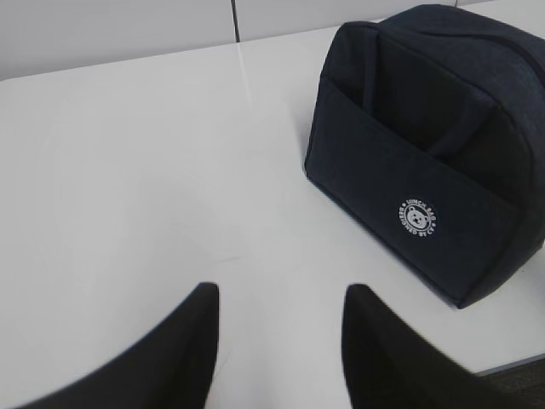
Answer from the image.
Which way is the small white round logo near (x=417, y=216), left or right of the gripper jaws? right
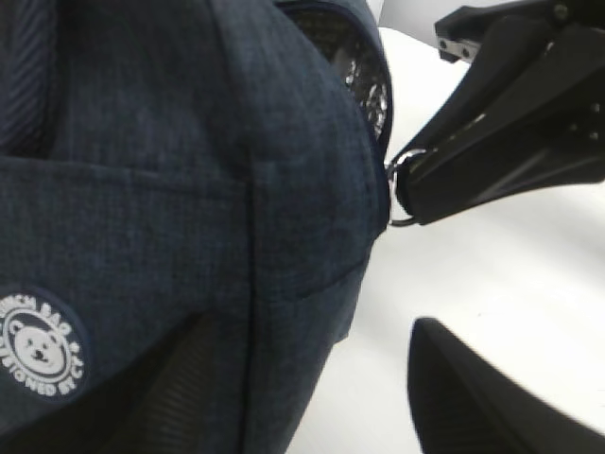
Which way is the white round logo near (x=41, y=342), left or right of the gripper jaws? left
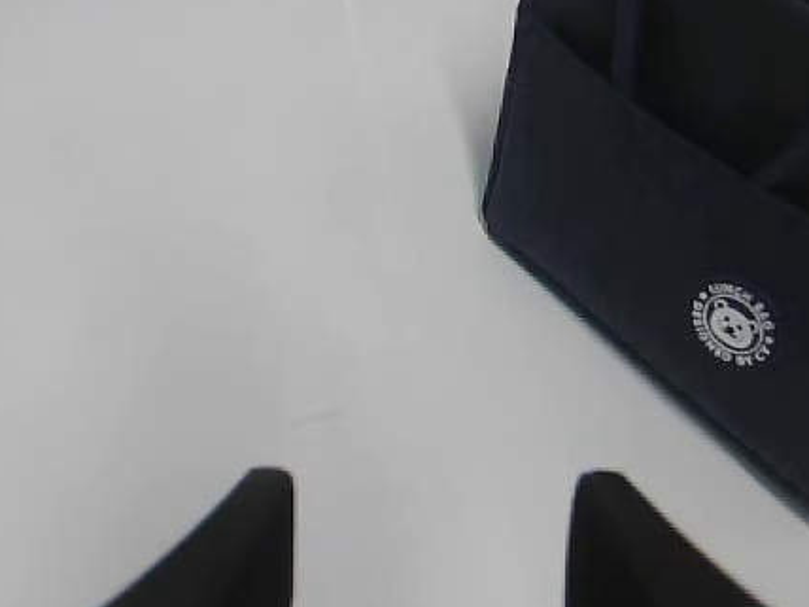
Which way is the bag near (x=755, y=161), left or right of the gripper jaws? right
